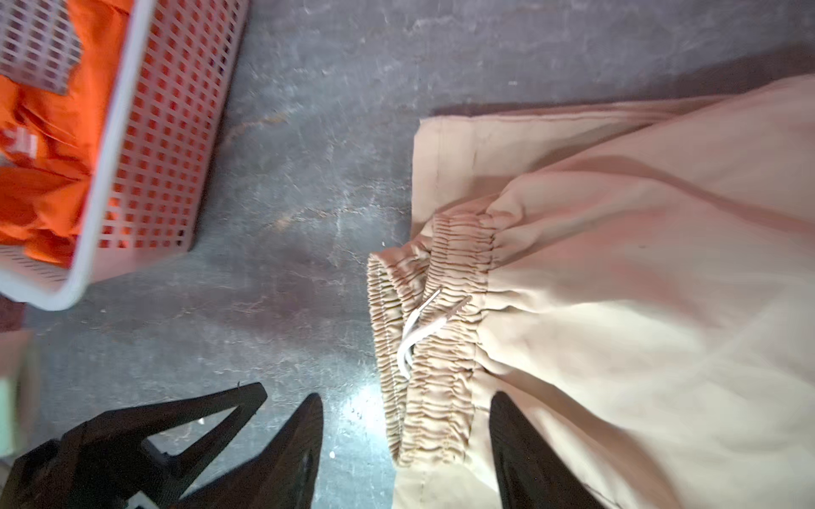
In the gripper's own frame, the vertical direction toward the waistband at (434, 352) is down.
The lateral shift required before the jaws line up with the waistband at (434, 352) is 0.8 inches to the right.
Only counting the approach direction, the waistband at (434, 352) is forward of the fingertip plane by 2.7 inches.
